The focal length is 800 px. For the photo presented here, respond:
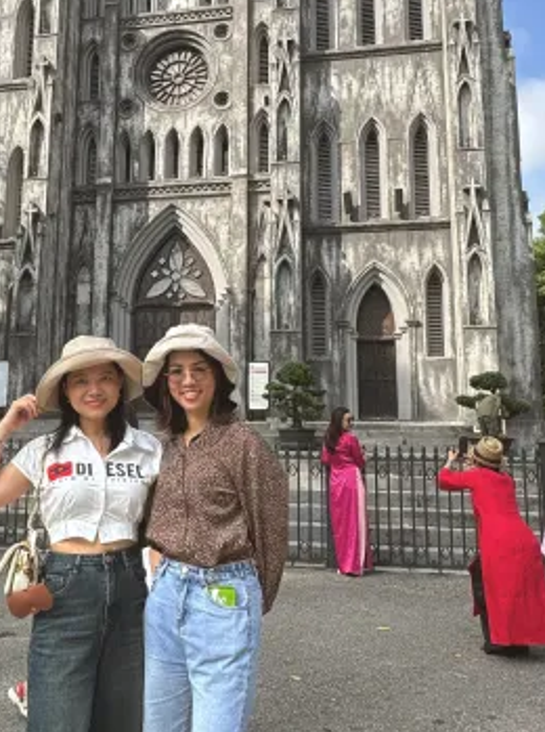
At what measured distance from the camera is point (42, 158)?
69.5 feet

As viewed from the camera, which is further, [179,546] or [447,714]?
[447,714]

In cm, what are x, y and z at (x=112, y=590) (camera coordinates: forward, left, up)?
(210, 43, -59)

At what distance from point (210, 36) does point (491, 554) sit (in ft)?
67.4

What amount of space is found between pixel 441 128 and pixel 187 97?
23.5ft

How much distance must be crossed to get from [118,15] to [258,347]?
36.6ft

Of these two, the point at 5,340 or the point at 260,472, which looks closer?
the point at 260,472

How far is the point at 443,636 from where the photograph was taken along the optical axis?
632 cm

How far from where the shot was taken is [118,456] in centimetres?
228

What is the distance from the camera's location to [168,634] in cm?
215

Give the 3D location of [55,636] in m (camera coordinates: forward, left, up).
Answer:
(2.04, 0.56, -0.69)

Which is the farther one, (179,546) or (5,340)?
(5,340)

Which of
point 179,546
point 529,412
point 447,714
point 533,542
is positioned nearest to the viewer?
point 179,546

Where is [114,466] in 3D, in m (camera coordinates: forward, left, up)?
(2.25, 0.45, -0.28)

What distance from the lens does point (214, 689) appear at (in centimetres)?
207

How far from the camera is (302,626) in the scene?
6405 millimetres

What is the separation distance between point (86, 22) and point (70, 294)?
8.56 metres

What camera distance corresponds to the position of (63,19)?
73.0 feet

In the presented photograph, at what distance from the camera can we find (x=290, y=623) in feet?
21.2

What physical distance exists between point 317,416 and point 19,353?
7.90m

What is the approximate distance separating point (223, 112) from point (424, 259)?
7.01 m

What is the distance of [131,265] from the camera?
22004 millimetres

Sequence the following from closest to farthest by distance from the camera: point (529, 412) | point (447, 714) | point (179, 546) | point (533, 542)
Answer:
point (179, 546)
point (447, 714)
point (533, 542)
point (529, 412)
